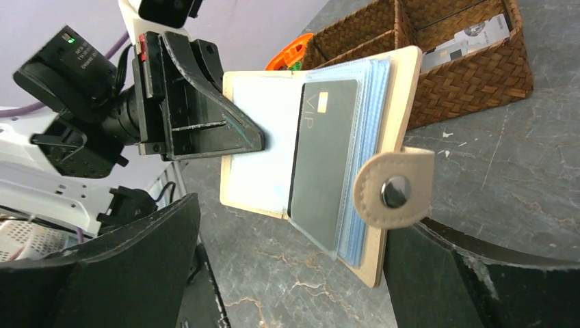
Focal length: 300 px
> Would you say the dark grey credit card at pixel (321, 164) or the brown woven wicker basket at pixel (472, 75) is farther from the camera?
the brown woven wicker basket
> is the card holder at pixel (279, 140) closer than 9 cm to the camera
(Y/N)
N
> Find the distance between the surface at (331, 76) and the surface at (153, 52).
14.8 cm
> Straight-line distance, the brown woven wicker basket at pixel (472, 75) to the dark grey credit card at pixel (321, 164)?
21.8 cm
